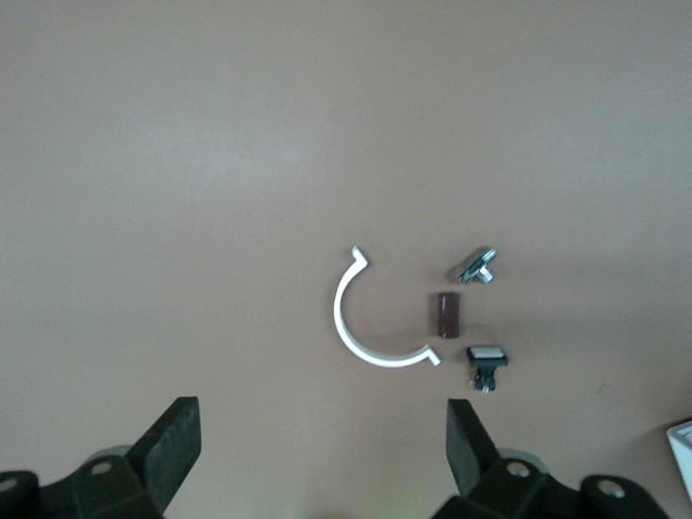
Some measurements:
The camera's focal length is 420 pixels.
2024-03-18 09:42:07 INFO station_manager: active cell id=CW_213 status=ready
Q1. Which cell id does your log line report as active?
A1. CW_213

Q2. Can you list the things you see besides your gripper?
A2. A white curved piece, a shiny metal fitting, a dark brown cylinder or block, a small black part with a grey top, and part of a white object at the right edge.

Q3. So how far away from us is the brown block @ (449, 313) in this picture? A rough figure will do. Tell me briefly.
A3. The camera depth at the brown block @ (449, 313) is 23 inches.

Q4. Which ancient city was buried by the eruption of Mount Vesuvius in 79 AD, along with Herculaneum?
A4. Pompeii

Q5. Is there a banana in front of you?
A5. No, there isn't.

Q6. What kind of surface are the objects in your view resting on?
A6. They are on a plain, smooth, greyish-beige surface.

